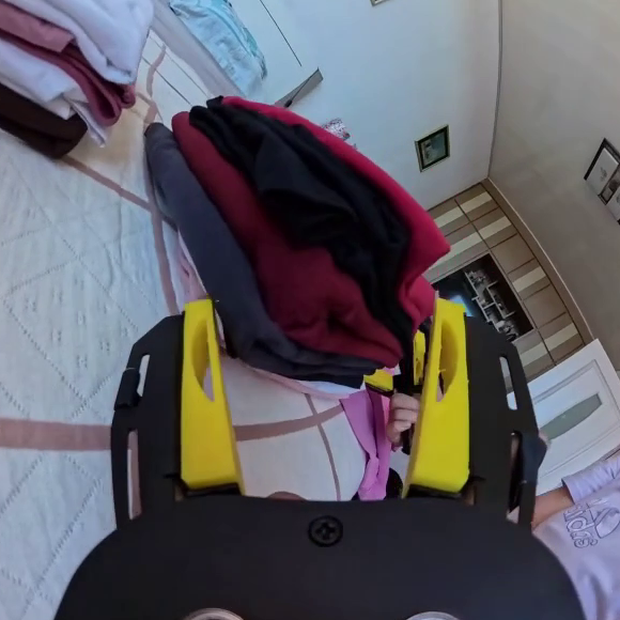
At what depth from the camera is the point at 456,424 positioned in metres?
0.07

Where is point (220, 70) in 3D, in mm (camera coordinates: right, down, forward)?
(-443, -1173, 1150)

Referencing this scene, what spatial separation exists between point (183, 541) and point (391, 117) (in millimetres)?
3286

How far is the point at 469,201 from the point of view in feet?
13.61

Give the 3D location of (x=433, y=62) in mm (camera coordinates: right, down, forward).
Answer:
(1138, -2267, 2043)

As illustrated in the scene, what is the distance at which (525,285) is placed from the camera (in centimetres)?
366.7

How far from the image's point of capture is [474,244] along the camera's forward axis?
4.09m

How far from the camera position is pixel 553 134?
2.08m

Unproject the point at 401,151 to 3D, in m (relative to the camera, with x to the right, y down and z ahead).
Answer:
(1.045, -1.807, 3.047)

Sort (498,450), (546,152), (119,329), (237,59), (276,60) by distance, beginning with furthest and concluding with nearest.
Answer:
(546,152) > (276,60) > (237,59) > (119,329) > (498,450)

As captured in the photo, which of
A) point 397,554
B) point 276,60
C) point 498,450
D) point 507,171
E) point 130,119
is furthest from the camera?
point 507,171

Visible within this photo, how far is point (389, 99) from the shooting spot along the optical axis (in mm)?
2348

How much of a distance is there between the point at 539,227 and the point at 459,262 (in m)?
1.32

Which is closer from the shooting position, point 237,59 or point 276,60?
point 237,59

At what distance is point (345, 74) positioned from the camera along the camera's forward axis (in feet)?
6.52

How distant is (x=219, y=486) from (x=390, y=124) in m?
3.31

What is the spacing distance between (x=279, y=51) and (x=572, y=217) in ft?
11.18

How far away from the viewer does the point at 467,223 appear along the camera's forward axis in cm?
415.0

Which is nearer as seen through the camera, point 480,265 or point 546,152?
point 546,152

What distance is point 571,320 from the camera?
3.26 m

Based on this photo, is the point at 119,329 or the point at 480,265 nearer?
the point at 119,329

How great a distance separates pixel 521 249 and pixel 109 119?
192.70 inches

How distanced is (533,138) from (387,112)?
1.74 metres
